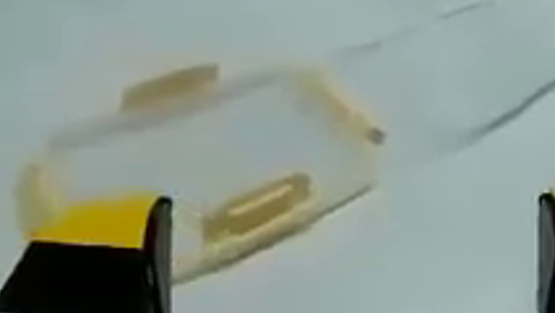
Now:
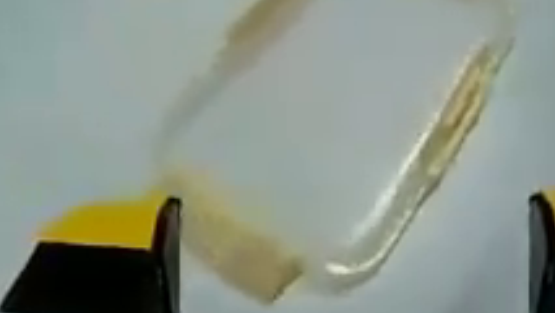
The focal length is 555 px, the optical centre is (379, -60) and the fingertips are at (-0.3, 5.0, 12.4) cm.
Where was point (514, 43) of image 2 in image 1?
[357, 194]
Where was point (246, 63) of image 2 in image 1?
[132, 128]
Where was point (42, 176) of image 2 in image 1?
out of view
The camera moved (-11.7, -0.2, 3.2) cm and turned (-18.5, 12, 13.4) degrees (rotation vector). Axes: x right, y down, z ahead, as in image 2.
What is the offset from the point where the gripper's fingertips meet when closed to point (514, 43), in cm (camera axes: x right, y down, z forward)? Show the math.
In image 1: (357, 194)
Lens distortion: large, but it mostly cancels out here
Corrected for the turn = (357, 194) rotated by (18.5, -12, -13.4) degrees = (281, 14)
Shift in x = 281 - 514 = -233 px
Pixels from centre = 281 - 379 = -98 px
Depth = (focal length * move right - pixels from centre * move ahead) / shift = (555 * (-11.7) - (-98) * 3.2) / (-233) = (-6493.5 - (-313.6)) / (-233) = -6179.9 / (-233) = 26.5 cm
Right of the camera: about 6.7 cm
Down from the camera: about 5.1 cm
Offset = (right, down, depth) - fingertips = (6.7, 5.1, 26.5) - (-0.3, 5.0, 12.4) = (7.0, 0.1, 14.1) cm
Between the fingers? no
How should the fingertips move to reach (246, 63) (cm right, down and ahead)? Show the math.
In image 1: (132, 128)
Lens distortion: too large to triangulate
Depth by eye: about 24.2 cm
Right of the camera: about -6.0 cm
Down from the camera: about 5.6 cm
Offset = (right, down, depth) - fingertips = (-6.0, 5.6, 24.2) - (-0.3, 5.0, 12.4) = (-5.7, 0.6, 11.8) cm
Between the fingers? no
